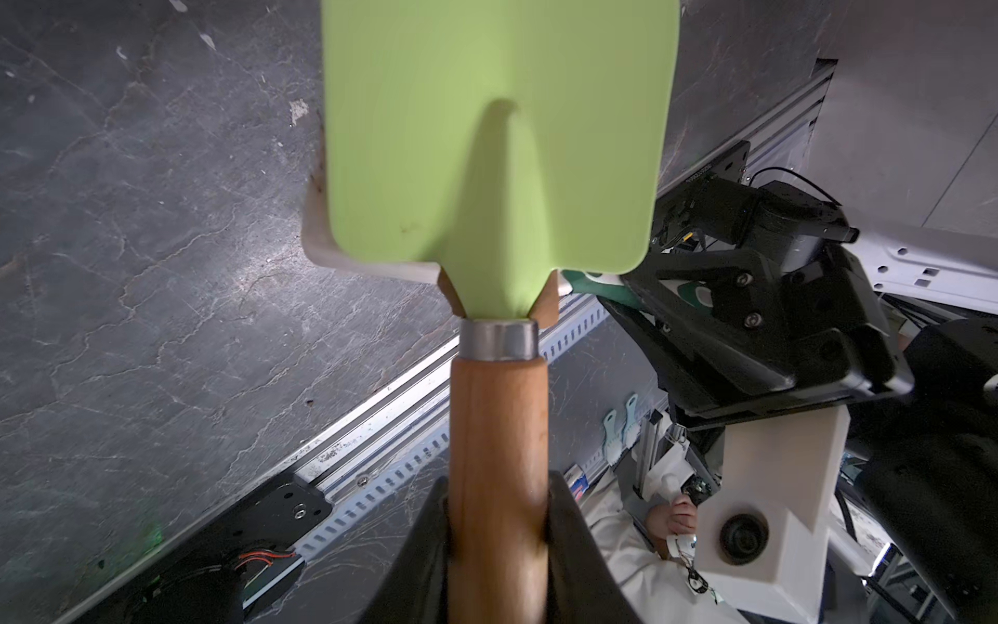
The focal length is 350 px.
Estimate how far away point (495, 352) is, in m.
0.071
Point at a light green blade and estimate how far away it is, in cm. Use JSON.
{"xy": [497, 107], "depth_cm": 7.2}
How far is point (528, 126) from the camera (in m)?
0.074
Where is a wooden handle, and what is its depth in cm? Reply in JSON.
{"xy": [497, 503], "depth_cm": 6.8}
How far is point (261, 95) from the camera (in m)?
0.166
